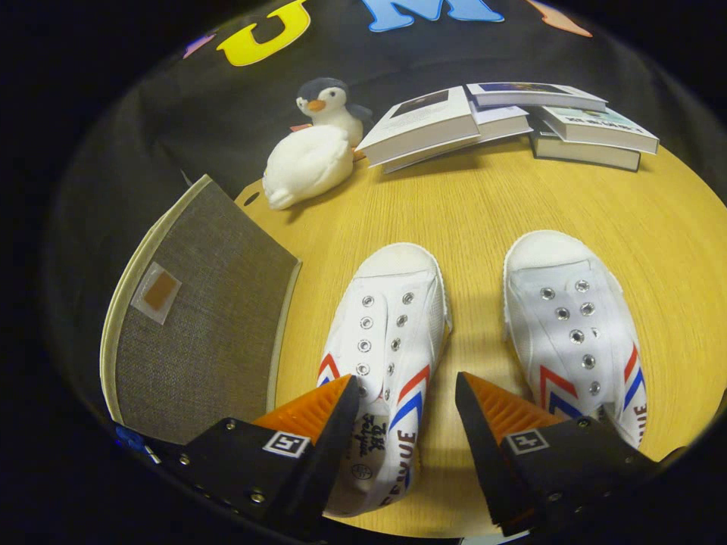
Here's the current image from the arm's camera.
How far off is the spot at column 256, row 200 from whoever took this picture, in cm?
60.1

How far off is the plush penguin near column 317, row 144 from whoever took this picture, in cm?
34.4

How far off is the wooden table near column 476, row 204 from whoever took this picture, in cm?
24.6

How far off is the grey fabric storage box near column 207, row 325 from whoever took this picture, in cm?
17.8

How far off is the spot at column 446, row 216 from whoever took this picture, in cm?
25.5

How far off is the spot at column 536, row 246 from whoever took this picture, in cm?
13.6

